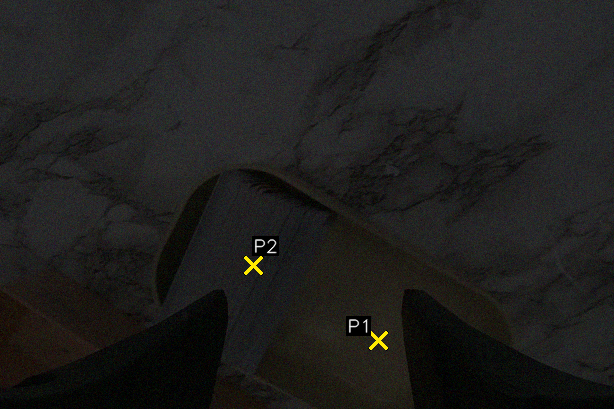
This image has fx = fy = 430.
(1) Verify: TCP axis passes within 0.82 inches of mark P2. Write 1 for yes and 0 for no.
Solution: 0
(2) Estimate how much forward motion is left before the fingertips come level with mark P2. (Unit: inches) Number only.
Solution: 1.6
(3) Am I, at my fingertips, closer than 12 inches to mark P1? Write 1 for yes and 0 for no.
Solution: 1
